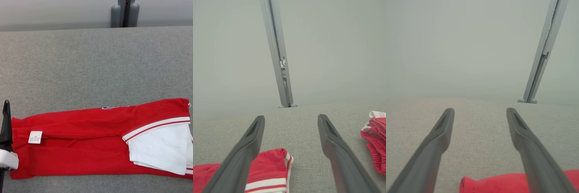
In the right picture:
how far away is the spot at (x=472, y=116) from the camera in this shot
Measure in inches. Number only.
13.9
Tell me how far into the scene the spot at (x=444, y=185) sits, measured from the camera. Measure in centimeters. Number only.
19.2
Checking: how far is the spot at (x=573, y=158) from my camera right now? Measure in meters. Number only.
0.248
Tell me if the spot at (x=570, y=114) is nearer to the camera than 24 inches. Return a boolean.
true
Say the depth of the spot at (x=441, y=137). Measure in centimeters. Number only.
7.7
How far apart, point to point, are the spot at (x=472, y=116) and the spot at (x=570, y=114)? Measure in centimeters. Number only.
31.0
